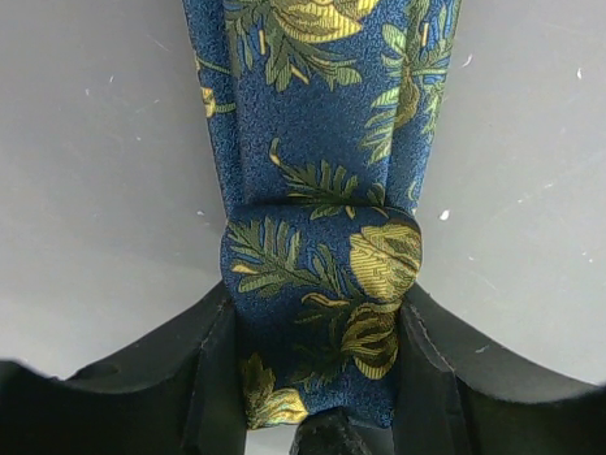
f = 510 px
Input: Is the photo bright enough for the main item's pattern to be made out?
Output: Yes, the lighting is sufficient to make out the pattern clearly.
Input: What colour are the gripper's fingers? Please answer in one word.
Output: Black
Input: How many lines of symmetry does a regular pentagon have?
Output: Five lines of symmetry
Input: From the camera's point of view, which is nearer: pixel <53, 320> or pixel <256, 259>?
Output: pixel <256, 259>
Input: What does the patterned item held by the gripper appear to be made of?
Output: It appears to be made of woven fabric.
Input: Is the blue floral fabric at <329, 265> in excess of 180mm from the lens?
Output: No.
